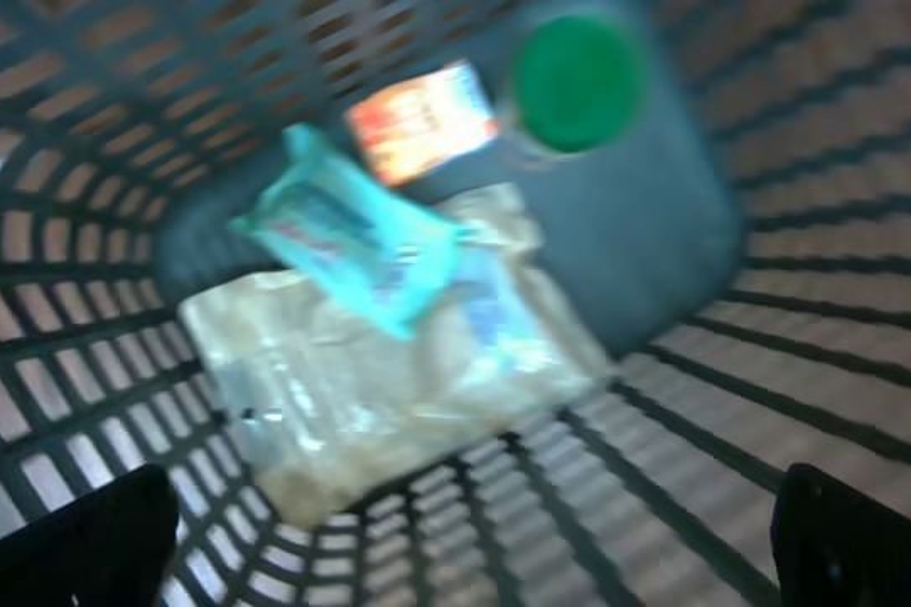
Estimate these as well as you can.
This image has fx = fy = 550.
Question: Is the gripper's right side, from the camera's view, the side facing the teal packet at (353,236)?
Answer: No

Question: Suppose the picture were reflected as in a mirror. Where would the gripper sit relative to the teal packet at (353,236), left or right?
Answer: Left

